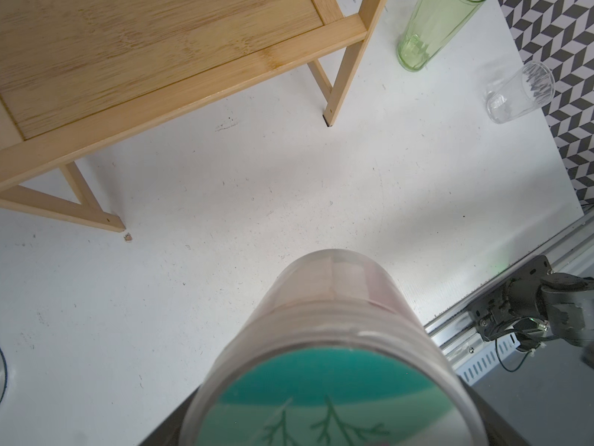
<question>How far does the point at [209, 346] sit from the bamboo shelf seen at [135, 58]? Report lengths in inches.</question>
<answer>About 12.4 in apart.</answer>
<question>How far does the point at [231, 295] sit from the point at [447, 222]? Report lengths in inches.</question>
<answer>About 15.2 in apart.</answer>
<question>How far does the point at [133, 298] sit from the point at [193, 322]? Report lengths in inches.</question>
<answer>About 3.3 in apart.</answer>
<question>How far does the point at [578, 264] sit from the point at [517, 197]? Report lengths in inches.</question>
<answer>About 7.2 in apart.</answer>
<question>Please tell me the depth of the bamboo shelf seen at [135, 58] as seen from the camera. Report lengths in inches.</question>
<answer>It's 8.6 in away.</answer>
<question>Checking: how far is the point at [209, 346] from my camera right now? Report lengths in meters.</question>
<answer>About 0.355 m.</answer>
